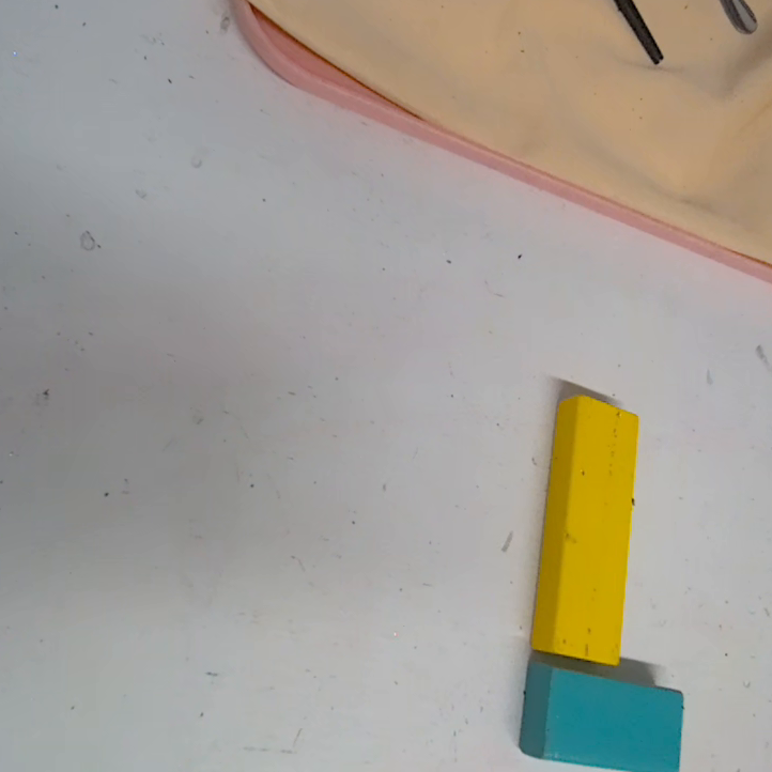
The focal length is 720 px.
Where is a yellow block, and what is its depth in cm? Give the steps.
Location: (582, 584)
Edge pixels: (574, 658), (603, 403)
Apparent size = √((603 - 574)² + (658 - 403)²) = 257 px
Actual size ≈ 8.9 cm
Distance from the camera = focal length · actual size / apparent size = 720 · 8.9 / 257 = 24.9 cm
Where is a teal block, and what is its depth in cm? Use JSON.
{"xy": [603, 723], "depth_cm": 25.0}
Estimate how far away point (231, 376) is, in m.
0.232
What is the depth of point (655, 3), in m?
0.333
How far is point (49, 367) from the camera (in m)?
0.210
